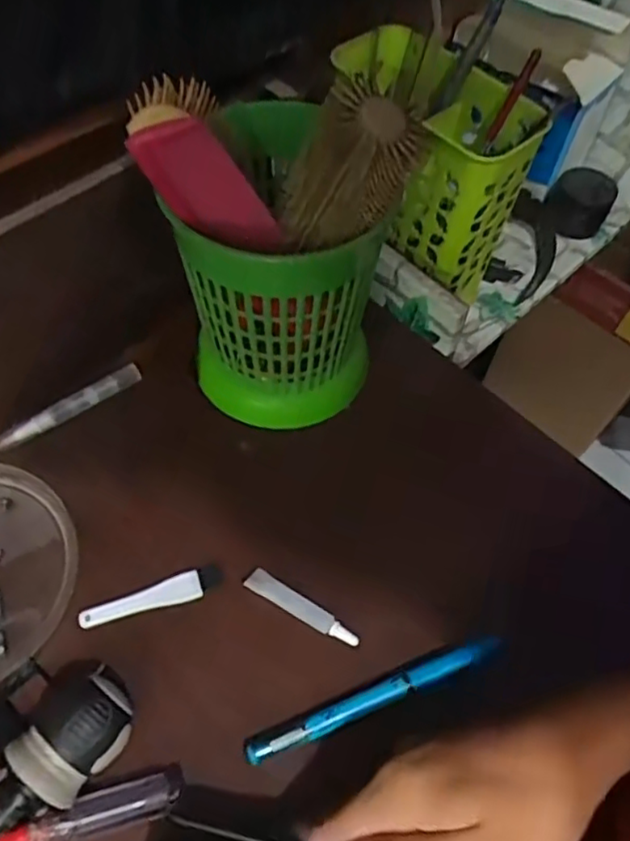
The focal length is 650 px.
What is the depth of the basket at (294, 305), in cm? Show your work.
Opposite edges: (246, 102), (318, 424)
True size across the line of sight ≈ 19.5 cm
Size in pixels = √((318 − 246)² + (424 − 102)²) = 330 px
Distance = focal length × true size / size in pixels = 650 × 19.5 / 330 = 38.4 cm
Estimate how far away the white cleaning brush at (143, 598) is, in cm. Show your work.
Opposite edges: (77, 623), (223, 575)
True size across the line of sight ≈ 8.4 cm
Size in pixels = √((223 − 77)² + (623 − 575)²) = 154 px
Distance = focal length × true size / size in pixels = 650 × 8.4 / 154 = 35.5 cm
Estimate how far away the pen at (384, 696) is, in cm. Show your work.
Opposite edges: (244, 756), (498, 638)
True size across the line of sight ≈ 14.2 cm
Size in pixels = √((498 − 244)² + (756 − 638)²) = 280 px
Distance = focal length × true size / size in pixels = 650 × 14.2 / 280 = 33.0 cm
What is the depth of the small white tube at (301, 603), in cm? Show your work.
Opposite edges: (249, 575), (357, 646)
True size across the line of sight ≈ 7.0 cm
Size in pixels = √((357 − 249)² + (646 − 575)²) = 129 px
Distance = focal length × true size / size in pixels = 650 × 7.0 / 129 = 35.3 cm
